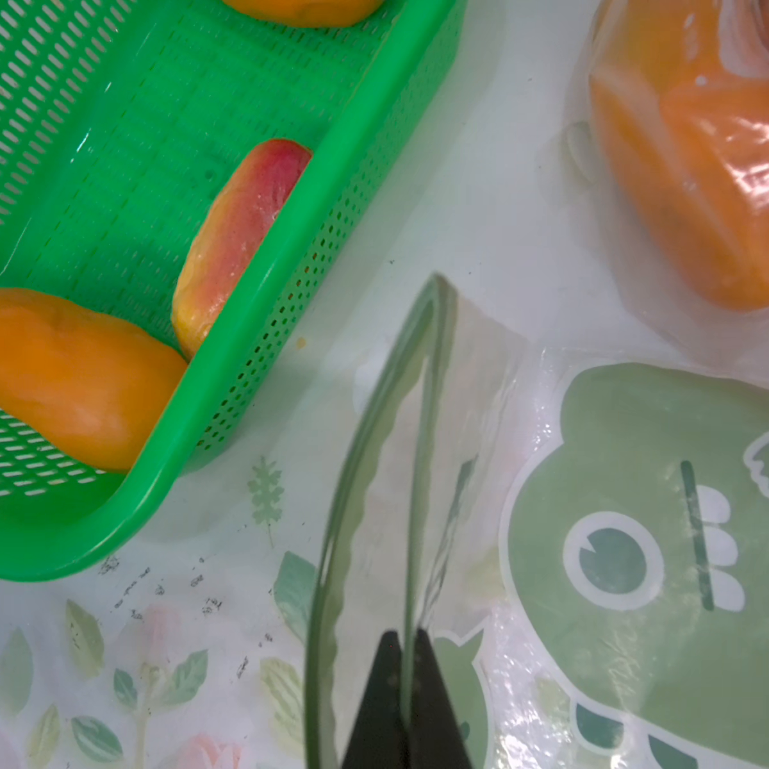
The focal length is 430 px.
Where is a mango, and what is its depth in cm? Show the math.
Location: (245, 209)
Opposite edges: (174, 329), (286, 140)
Apparent span = sqrt((286 - 174)^2 + (329 - 140)^2) = 220 px
Physical span ≈ 10.5 cm
Depth = focal length * physical span / apparent span = 430 * 10.5 / 220 = 20.5 cm
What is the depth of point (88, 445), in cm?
19.4
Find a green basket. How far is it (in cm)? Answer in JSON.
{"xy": [27, 140], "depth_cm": 26.0}
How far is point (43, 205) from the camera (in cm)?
27.4
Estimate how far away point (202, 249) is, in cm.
21.1
